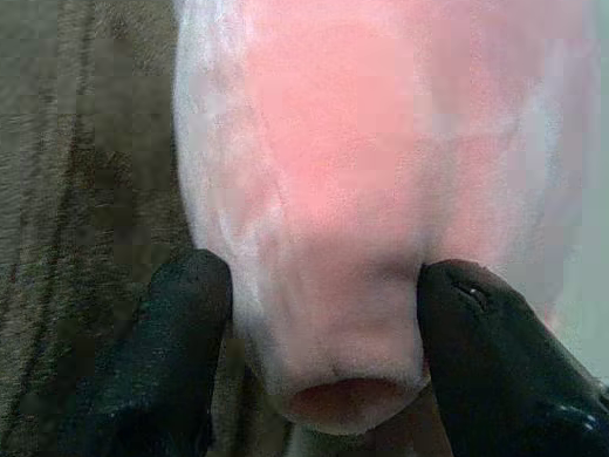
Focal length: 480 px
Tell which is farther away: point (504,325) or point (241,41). Point (241,41)
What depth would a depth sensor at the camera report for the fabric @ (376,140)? 0.094m
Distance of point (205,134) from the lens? 0.105m
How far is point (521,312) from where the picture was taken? 0.074m
